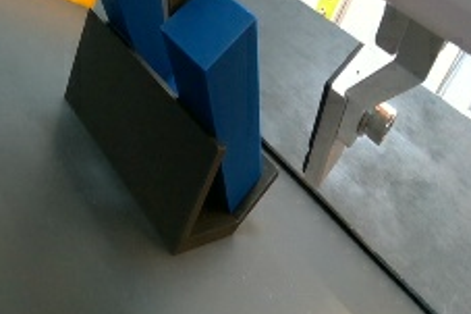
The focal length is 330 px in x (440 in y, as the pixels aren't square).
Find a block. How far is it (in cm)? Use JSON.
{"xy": [212, 40], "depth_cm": 13.3}
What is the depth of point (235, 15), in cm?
13.8
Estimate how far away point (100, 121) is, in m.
0.194
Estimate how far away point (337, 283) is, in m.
0.242
